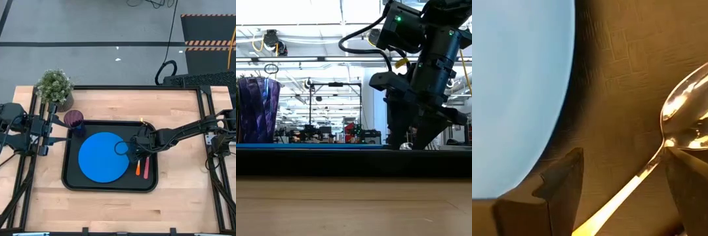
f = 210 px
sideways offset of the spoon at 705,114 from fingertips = 1.4 inches to the right
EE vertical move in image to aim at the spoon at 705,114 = up
